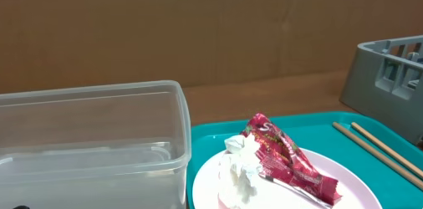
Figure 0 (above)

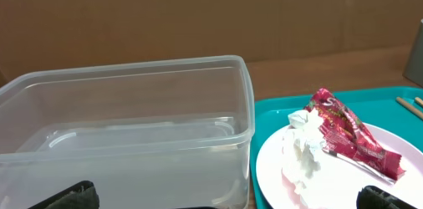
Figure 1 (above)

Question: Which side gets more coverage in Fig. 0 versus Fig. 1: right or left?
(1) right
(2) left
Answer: 1

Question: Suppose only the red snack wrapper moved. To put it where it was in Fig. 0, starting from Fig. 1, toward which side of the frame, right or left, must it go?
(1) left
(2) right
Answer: 1

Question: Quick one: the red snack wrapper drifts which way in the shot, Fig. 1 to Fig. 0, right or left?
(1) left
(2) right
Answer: 1

